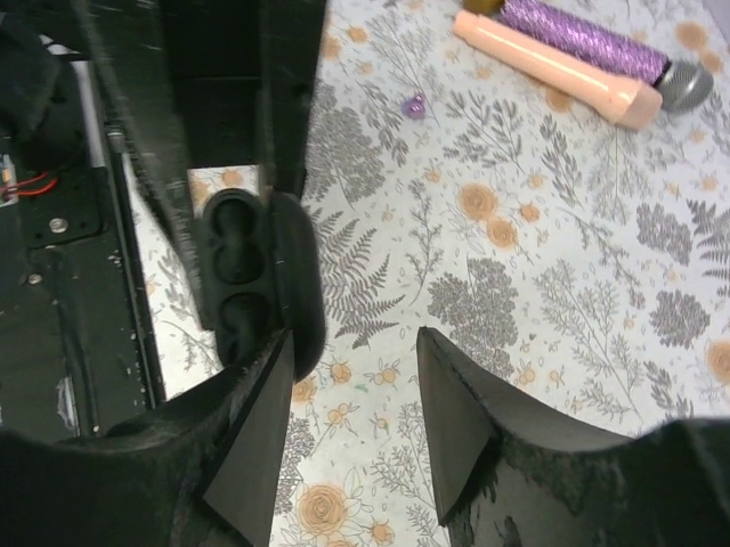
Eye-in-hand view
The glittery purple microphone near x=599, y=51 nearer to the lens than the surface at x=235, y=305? no
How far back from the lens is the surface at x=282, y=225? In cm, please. about 15.5 centimeters
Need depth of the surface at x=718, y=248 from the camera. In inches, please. about 20.3 inches
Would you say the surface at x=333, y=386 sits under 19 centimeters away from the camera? no
